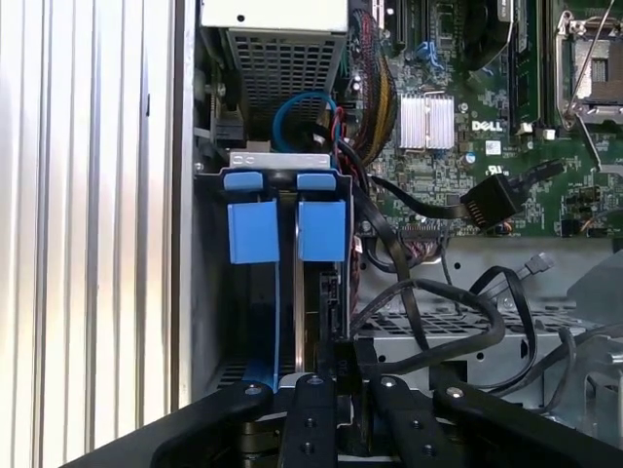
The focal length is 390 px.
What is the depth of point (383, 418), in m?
0.10
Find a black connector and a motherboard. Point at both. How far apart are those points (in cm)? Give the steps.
Black connector: at (494, 200), depth ≈ 12.0 cm
Motherboard: at (502, 126), depth ≈ 31.7 cm
Offset in the image plane ≈ 13.0 cm
Depth offset = 31.7 - 12.0 = 19.7 cm
Straight-line distance = sqrt(offset in the image plane^2 + depth offset^2) = sqrt(13.0^2 + 19.7^2) = 23.6 cm
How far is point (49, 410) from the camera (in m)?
0.31
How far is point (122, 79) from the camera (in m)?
0.32
